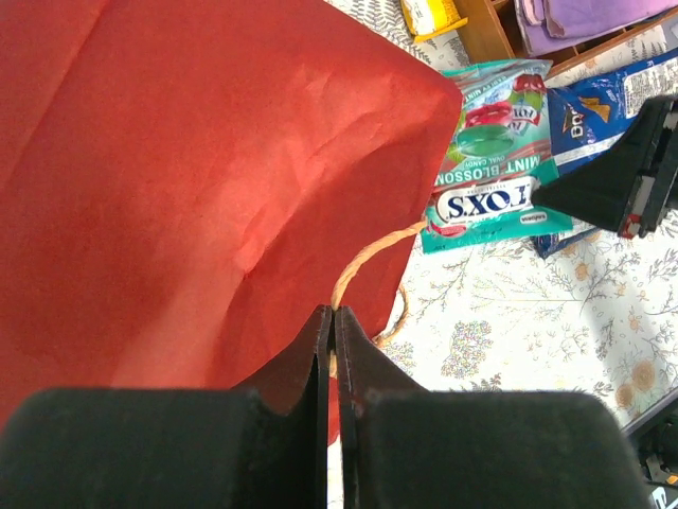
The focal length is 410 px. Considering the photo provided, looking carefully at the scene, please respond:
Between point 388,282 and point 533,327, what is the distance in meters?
0.31

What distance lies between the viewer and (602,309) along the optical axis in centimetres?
49.3

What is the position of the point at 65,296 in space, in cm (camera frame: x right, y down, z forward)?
(-14.3, 1.9, 21.1)

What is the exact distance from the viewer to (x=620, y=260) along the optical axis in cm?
50.7

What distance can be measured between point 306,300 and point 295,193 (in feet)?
0.21

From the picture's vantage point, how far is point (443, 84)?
254 mm

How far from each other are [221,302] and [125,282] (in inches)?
2.03

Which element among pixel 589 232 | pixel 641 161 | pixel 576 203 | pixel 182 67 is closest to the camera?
pixel 182 67

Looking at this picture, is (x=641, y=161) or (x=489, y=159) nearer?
(x=641, y=161)

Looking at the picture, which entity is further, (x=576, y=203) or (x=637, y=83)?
(x=637, y=83)

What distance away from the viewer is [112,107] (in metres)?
0.22

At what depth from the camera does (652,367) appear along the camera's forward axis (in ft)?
1.69

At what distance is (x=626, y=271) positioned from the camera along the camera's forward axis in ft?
1.67

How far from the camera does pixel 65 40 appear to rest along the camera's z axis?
0.714ft

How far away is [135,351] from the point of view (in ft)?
0.72

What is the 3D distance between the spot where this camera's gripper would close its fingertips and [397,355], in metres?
0.27

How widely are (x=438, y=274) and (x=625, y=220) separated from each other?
0.551 feet

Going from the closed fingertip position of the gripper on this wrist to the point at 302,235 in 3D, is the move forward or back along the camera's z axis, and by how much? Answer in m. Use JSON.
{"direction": "forward", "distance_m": 0.092}

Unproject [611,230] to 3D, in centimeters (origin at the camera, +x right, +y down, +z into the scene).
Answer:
(21.8, -2.4, 32.9)

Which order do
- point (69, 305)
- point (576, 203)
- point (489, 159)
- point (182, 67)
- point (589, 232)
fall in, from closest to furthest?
point (69, 305), point (182, 67), point (576, 203), point (489, 159), point (589, 232)

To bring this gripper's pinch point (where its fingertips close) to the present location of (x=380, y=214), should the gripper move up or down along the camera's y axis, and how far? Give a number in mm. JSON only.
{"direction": "up", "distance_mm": 45}

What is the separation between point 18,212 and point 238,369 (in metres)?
0.14

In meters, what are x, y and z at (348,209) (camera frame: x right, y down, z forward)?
(0.004, -0.030, 0.242)

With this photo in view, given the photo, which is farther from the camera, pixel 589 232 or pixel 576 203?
pixel 589 232

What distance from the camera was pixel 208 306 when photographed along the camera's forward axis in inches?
9.07

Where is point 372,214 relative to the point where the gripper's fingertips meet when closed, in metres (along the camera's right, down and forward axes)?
(0.022, -0.045, 0.090)

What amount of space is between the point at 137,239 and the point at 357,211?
0.12m
